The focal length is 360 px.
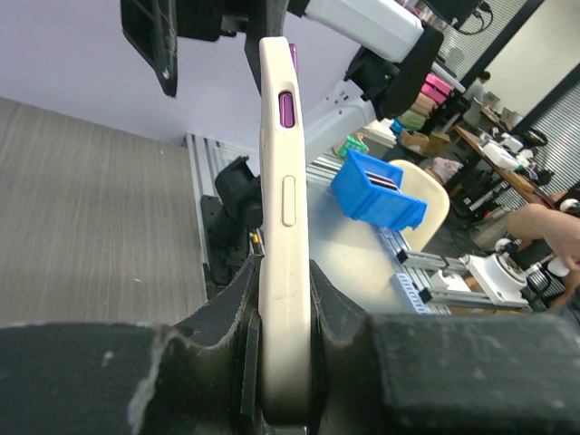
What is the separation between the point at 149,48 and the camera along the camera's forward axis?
20.0cm

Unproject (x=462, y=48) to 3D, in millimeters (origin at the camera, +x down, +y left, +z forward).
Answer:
(-2153, -2164, 4436)

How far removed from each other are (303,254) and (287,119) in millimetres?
50

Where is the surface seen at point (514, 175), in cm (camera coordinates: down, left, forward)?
(-31.8, -161.1, 254.1)

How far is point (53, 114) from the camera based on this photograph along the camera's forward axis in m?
0.623

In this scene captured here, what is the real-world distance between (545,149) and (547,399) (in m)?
4.516

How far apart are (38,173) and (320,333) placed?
1.946 feet

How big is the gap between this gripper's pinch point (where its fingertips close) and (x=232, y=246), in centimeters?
45.2

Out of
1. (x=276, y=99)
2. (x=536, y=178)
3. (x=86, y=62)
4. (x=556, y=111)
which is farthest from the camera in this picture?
(x=556, y=111)

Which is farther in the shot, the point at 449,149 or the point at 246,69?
the point at 449,149

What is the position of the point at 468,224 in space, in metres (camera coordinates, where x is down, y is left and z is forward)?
(0.054, -1.963, 3.920)

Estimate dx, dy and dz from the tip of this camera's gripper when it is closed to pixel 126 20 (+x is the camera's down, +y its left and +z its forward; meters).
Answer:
(-0.137, 0.094, 0.060)

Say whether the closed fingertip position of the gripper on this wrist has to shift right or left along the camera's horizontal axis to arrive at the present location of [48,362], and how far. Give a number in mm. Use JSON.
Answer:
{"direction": "left", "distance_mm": 18}

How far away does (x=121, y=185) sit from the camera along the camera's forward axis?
1.925 ft

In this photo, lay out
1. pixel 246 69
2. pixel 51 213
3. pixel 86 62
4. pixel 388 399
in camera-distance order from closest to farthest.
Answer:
pixel 388 399 < pixel 51 213 < pixel 86 62 < pixel 246 69

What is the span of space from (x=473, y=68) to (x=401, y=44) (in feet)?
15.410

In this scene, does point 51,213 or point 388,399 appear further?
point 51,213

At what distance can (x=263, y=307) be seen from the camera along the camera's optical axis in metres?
0.085

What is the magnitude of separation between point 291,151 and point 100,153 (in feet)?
2.000

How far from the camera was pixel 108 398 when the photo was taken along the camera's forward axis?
0.098 feet

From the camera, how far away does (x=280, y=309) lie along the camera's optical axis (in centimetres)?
8.4

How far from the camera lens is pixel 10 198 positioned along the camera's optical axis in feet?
1.536

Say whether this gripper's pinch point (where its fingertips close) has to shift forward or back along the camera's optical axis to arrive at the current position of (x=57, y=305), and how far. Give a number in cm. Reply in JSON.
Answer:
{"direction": "forward", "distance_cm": 25.3}

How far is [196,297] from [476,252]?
367.3 cm

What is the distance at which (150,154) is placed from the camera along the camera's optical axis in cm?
68.4

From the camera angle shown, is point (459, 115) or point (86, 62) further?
point (459, 115)

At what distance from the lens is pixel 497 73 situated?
4.572 m
